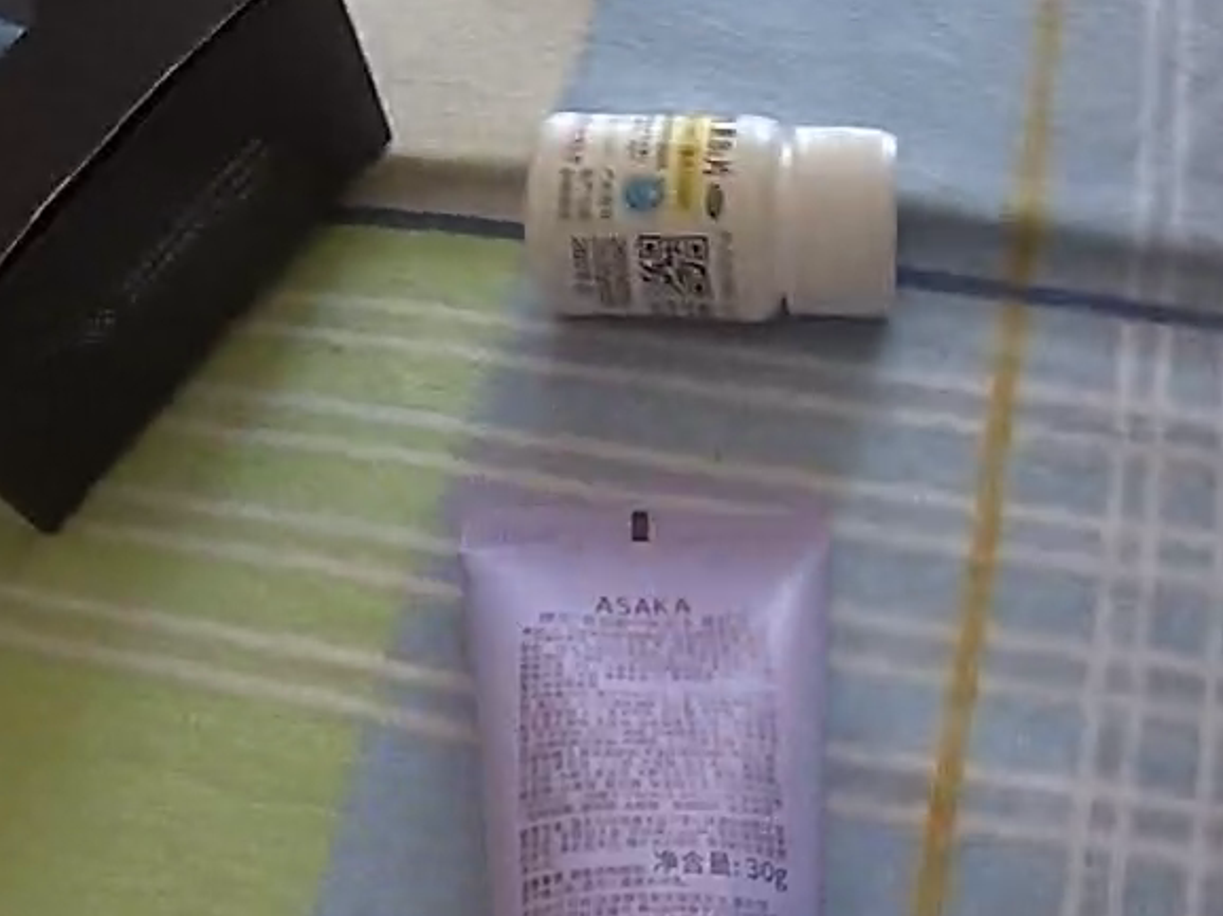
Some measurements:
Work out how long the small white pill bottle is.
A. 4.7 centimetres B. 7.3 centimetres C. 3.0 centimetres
A.
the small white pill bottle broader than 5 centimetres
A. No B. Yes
A.
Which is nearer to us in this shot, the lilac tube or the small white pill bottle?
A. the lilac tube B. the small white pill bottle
A.
